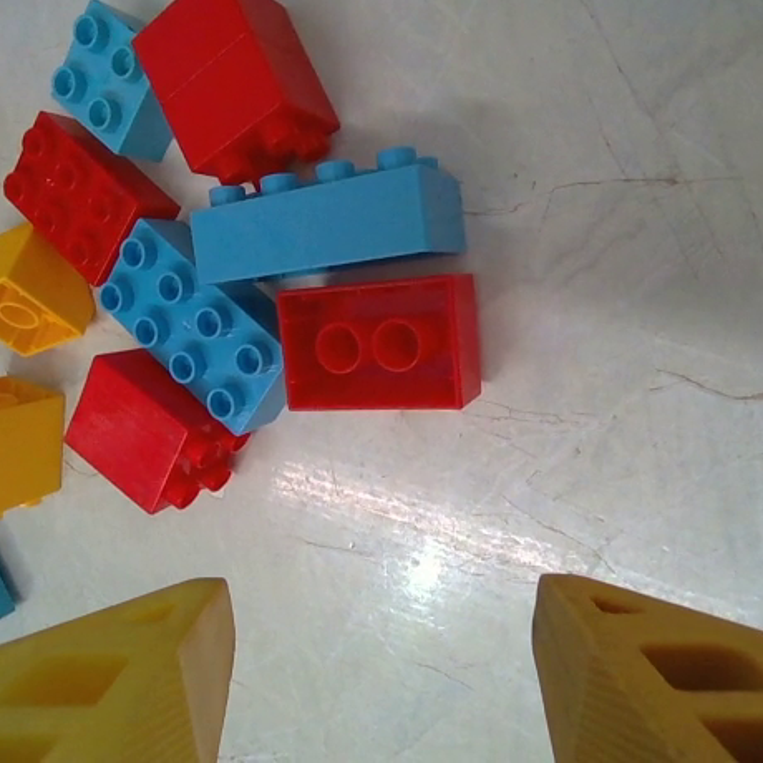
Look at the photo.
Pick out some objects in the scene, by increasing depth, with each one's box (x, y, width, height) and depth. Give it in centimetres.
- blue toy brick: [189, 148, 277, 136], 14.3 cm
- red toy brick: [277, 274, 204, 136], 16.0 cm
- red toy brick: [65, 348, 184, 166], 18.4 cm
- blue toy brick: [100, 219, 185, 216], 18.5 cm
- blue toy brick: [51, 0, 122, 161], 18.8 cm
- red toy brick: [3, 111, 176, 174], 19.5 cm

